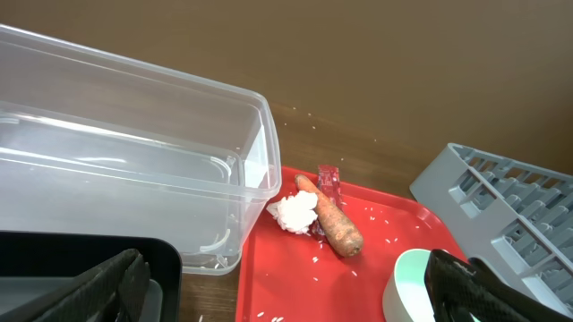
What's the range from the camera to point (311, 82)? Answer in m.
0.57 m
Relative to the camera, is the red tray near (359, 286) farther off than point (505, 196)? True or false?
False
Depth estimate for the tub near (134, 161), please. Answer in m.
0.34 m
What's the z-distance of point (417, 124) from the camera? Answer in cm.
64 cm
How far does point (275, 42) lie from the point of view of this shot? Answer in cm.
52 cm
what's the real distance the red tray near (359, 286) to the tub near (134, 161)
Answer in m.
0.29 m
